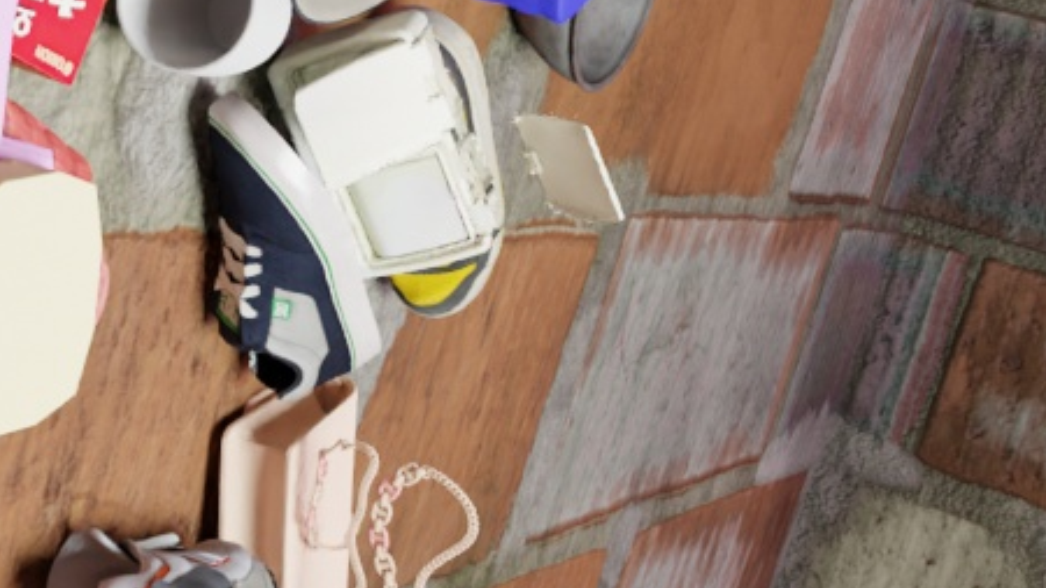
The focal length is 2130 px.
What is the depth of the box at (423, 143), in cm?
116.3
